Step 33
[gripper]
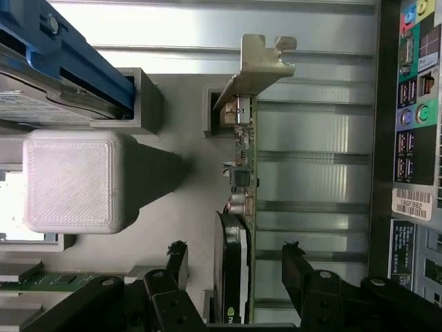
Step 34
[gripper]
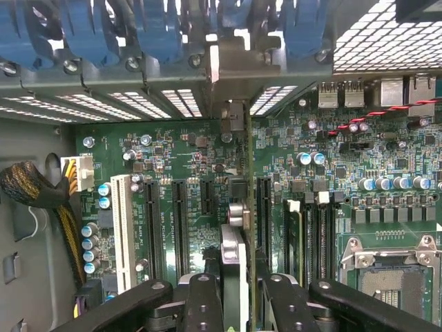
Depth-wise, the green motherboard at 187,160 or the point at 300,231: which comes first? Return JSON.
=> {"answer": "point at 300,231"}
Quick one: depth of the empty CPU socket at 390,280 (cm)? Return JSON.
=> {"answer_cm": 20.4}
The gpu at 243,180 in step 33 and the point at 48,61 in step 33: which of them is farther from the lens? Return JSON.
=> {"answer": "gpu at 243,180 in step 33"}
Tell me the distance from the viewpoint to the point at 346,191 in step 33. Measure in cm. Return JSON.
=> {"answer_cm": 21.6}
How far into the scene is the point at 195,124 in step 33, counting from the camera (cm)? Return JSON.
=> {"answer_cm": 21.2}
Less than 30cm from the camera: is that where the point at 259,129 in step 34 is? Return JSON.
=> {"answer": true}
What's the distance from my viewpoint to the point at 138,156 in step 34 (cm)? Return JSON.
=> {"answer_cm": 20.0}
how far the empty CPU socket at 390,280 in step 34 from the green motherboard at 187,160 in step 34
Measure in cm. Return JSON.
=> {"answer_cm": 17.8}
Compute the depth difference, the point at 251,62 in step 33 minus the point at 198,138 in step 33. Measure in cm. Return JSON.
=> {"answer_cm": -12.2}
